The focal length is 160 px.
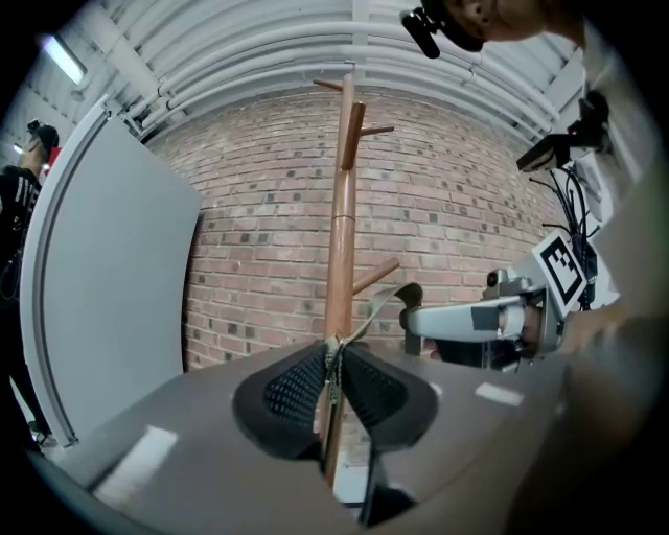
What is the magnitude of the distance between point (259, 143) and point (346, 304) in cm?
92.1

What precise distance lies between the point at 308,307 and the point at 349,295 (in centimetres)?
36.6

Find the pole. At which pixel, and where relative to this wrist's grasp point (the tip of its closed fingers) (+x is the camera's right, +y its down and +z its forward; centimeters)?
(341, 241), offset (0.0, -8.3, 7.7)

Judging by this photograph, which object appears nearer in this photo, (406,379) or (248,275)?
(406,379)

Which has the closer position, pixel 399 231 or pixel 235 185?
pixel 399 231

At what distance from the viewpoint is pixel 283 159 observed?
61.6 cm

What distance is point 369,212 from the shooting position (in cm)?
55.4

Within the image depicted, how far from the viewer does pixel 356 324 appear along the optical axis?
0.499 m

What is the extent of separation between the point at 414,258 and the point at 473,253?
0.278 meters

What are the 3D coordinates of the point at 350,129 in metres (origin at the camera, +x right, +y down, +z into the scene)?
(0.021, -0.175, 0.161)

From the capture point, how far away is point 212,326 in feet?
1.684

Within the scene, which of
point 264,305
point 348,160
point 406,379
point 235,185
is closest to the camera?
point 406,379

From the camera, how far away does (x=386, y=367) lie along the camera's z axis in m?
0.069

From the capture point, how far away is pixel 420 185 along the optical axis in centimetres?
56.7

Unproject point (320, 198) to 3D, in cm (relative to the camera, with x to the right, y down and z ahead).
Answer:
(-5.4, -26.5, 57.4)

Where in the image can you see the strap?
(331, 362)

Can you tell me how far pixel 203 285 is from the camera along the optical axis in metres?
0.541

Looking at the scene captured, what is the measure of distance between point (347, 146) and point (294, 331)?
52.3 cm

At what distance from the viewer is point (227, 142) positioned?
26.42 inches
